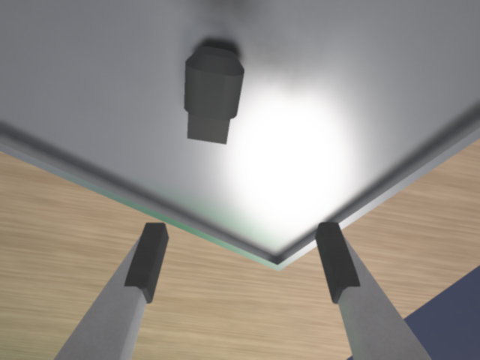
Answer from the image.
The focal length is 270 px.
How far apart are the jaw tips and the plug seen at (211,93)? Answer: 62 millimeters
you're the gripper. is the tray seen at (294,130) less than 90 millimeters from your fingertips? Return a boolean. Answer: True
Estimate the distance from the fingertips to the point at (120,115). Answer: 95 millimeters
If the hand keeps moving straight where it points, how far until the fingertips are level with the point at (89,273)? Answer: 74 millimeters
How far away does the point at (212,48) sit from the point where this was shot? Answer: 121 millimeters
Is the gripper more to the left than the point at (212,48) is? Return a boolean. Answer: False
